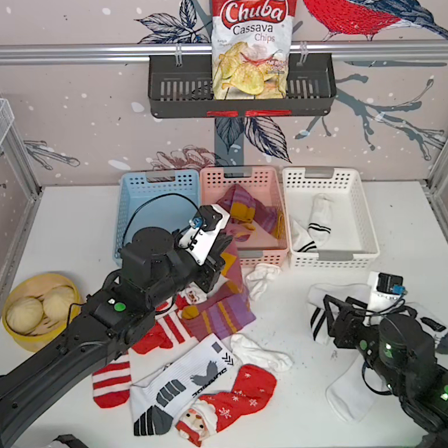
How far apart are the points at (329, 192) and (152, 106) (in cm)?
56.6
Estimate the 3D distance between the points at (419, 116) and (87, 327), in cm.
102.1
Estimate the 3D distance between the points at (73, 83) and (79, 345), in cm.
75.0
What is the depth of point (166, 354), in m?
0.909
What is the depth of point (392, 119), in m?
1.146
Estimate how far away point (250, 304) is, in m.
0.962
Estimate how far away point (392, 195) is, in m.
1.216
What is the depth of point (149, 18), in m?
0.930
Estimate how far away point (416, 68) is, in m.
1.023
